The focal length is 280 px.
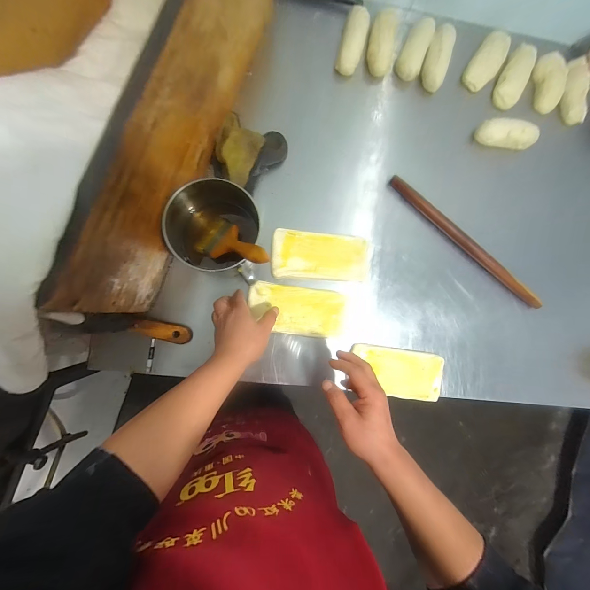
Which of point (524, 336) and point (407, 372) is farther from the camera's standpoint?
point (524, 336)

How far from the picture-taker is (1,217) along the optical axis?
0.838 feet

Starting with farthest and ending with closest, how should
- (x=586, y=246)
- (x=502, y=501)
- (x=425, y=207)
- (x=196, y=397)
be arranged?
(x=502, y=501) > (x=586, y=246) > (x=425, y=207) > (x=196, y=397)

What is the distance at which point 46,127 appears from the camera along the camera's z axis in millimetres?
319

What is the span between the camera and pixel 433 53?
1.813ft

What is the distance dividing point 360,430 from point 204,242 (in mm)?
376

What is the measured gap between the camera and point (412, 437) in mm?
1325

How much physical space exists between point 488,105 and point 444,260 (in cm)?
37.0

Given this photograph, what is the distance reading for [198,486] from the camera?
1.169ft

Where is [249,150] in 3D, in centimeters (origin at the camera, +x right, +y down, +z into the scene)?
(-7.9, -24.8, 47.9)

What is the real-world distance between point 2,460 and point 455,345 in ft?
3.03

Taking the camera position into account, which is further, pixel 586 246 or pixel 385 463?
pixel 586 246

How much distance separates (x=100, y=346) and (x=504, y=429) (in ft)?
5.79

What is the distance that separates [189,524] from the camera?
11.58 inches

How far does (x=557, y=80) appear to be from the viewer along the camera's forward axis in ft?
1.94

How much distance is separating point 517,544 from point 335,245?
1.73 meters

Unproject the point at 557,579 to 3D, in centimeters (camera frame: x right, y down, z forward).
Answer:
(115.5, 125.2, 122.4)

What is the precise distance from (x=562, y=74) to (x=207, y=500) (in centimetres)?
100.9

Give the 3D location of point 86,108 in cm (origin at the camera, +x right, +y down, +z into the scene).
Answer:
(-27.0, -24.2, 36.1)

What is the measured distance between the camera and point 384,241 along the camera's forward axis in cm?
54.2

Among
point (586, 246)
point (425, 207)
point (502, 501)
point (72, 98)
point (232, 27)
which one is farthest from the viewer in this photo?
point (502, 501)

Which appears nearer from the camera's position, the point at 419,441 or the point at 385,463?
the point at 385,463

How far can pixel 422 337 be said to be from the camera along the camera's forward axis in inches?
21.79
